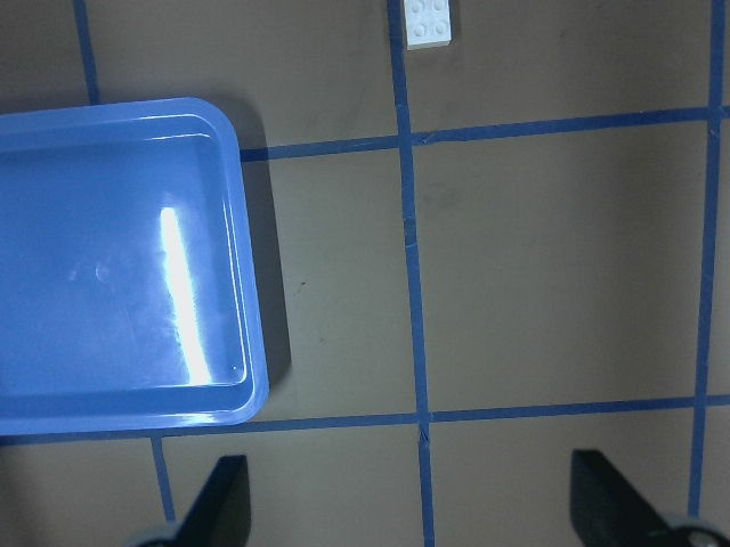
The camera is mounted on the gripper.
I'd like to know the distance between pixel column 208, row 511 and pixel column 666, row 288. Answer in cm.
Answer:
~42.4 cm
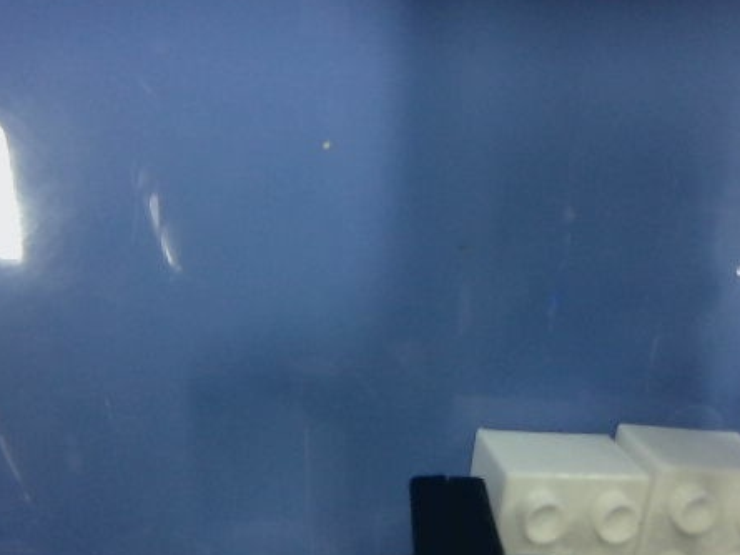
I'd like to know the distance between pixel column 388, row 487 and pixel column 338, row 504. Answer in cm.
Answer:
~1.2 cm
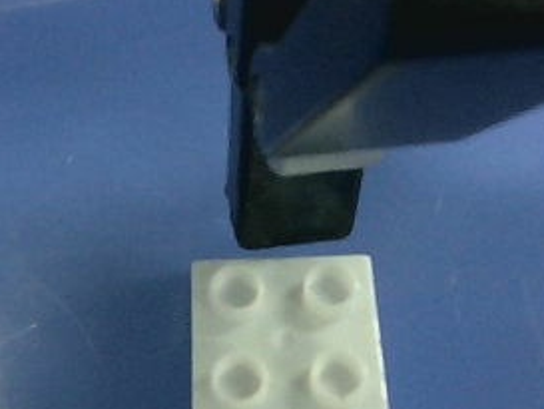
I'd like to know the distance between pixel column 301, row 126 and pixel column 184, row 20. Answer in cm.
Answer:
~13.4 cm
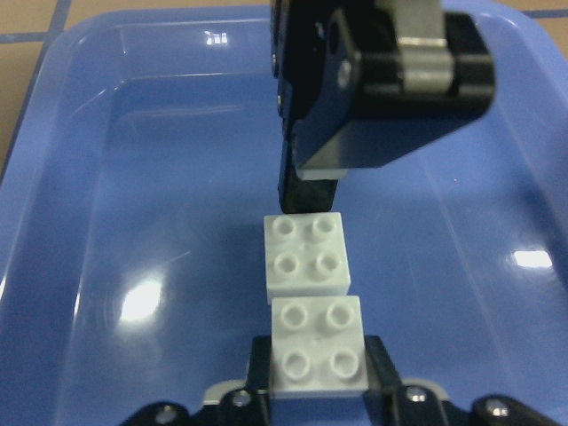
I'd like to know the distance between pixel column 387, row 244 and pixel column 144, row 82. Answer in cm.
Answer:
~16.6 cm
